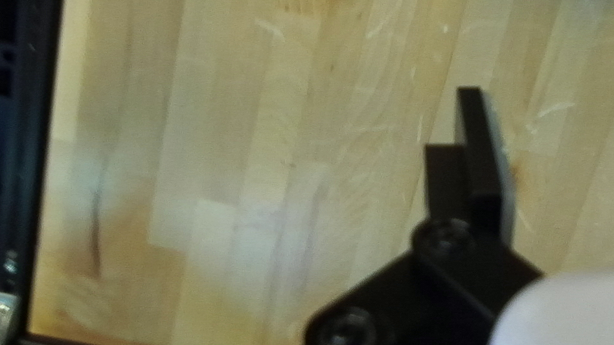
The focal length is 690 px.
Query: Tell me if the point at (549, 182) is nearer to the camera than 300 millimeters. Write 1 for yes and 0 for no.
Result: 0
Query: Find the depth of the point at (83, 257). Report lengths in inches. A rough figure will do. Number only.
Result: 20
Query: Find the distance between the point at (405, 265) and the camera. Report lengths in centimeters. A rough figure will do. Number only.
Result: 11
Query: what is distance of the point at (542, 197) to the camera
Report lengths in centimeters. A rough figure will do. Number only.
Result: 44
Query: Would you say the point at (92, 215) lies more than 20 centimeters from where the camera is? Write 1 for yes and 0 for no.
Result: 1
